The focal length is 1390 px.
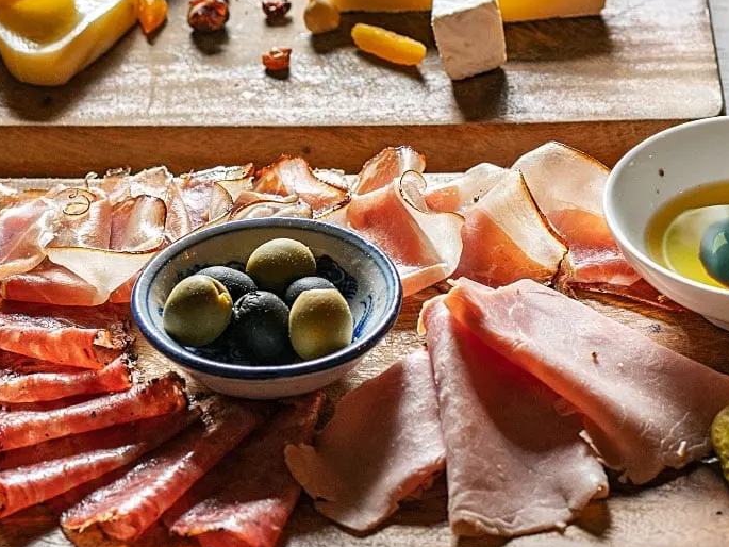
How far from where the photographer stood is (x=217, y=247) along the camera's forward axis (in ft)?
5.63

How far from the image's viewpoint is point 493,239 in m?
1.84

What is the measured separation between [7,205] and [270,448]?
62cm

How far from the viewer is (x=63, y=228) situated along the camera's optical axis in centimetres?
188

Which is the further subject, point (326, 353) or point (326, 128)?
point (326, 128)

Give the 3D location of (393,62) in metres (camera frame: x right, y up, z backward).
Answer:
(0.05, 0.35, -2.30)

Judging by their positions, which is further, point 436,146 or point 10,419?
point 436,146

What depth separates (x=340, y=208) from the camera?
188cm

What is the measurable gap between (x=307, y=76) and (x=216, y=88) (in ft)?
0.49

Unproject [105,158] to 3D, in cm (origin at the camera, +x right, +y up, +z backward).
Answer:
(-41, 18, -222)

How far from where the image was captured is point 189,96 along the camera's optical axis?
7.38 ft

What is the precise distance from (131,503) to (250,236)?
1.28 feet

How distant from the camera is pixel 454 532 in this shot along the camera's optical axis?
149cm

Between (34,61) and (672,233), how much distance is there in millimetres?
1067

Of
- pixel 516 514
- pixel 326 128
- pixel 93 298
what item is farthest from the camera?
pixel 326 128

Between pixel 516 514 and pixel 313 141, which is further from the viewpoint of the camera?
pixel 313 141

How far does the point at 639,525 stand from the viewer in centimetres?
150

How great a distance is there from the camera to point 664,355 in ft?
5.40

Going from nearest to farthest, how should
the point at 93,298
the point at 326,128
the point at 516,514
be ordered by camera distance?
the point at 516,514, the point at 93,298, the point at 326,128

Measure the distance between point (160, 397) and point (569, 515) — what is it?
19.0 inches

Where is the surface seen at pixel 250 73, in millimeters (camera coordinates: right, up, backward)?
(-187, 329, -2295)

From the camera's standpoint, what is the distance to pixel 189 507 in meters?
1.53

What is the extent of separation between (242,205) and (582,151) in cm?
58
